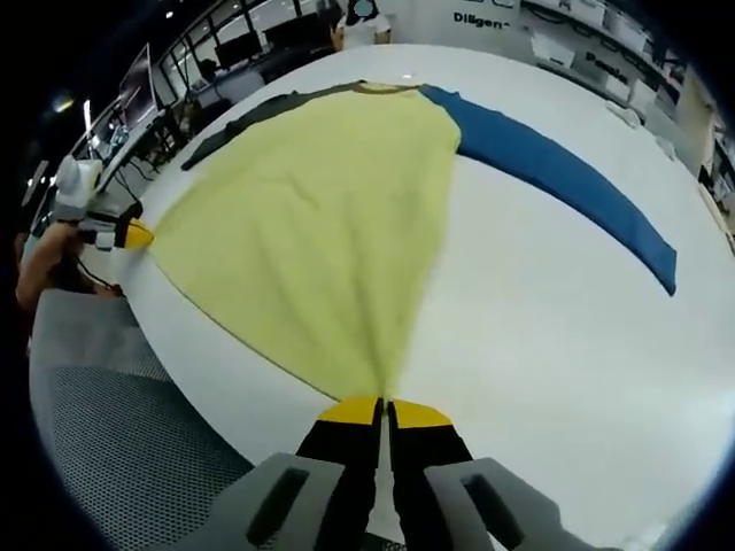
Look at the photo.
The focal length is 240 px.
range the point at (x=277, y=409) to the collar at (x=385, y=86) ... 0.44 meters
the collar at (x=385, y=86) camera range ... 0.30 meters
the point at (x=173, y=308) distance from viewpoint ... 0.17 meters
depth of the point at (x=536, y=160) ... 0.19 meters
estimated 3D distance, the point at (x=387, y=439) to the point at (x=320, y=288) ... 0.10 meters
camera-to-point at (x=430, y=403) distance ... 0.12 meters
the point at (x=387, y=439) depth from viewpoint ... 0.11 meters
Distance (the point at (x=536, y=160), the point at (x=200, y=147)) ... 0.54 meters
